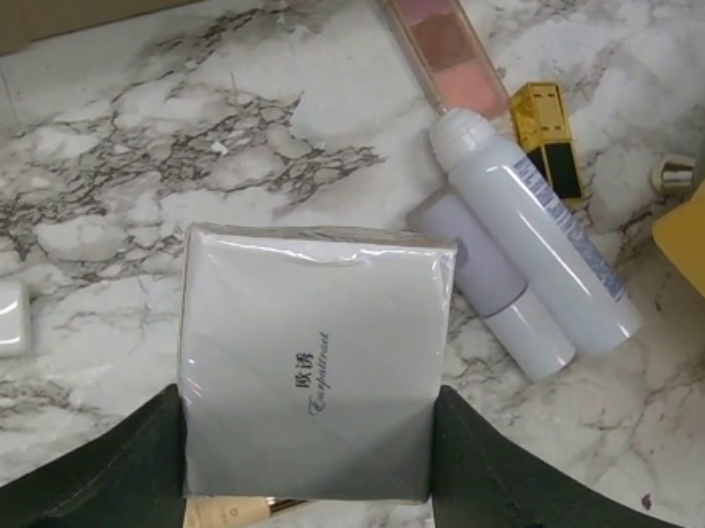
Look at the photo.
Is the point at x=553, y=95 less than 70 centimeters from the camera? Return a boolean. true
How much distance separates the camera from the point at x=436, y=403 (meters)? 0.131 meters from the camera.
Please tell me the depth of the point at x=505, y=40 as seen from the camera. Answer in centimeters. I'd estimate 41.0 centimeters.
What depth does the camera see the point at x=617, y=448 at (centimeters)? Depth: 37.1 centimeters.
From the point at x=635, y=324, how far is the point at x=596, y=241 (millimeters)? Around 76 millimeters, point to point.
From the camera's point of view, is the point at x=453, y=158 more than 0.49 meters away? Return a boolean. false
